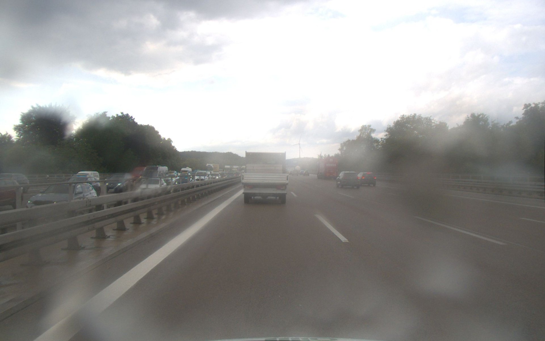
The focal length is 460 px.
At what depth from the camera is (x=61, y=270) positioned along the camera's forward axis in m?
6.59

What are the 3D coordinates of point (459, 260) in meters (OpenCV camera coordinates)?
(3.22, 1.55, 8.09)

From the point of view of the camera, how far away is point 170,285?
613 centimetres

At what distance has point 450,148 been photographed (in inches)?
2597

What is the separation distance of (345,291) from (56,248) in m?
5.29

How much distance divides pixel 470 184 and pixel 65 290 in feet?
131

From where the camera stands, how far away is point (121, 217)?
9754mm

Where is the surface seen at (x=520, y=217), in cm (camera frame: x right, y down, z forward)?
(857, 168, 1614)

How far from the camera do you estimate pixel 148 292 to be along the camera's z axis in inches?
222

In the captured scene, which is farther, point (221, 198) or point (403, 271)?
point (221, 198)

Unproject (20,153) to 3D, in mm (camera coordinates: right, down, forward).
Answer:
(-41485, -2208, 73955)

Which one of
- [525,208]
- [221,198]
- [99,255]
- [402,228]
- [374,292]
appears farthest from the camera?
[221,198]

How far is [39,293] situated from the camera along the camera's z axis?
530cm

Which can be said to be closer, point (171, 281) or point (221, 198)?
point (171, 281)

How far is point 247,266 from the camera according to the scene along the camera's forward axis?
24.0ft

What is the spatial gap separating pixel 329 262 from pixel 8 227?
4817 mm

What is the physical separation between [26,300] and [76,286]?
916 millimetres

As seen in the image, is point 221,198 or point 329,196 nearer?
point 221,198

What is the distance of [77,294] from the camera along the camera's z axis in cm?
560

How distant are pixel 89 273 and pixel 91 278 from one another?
0.23m

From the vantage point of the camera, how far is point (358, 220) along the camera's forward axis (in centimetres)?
1438

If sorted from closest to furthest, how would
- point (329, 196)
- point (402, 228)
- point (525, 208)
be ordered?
point (402, 228) < point (525, 208) < point (329, 196)

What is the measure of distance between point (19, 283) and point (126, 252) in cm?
256
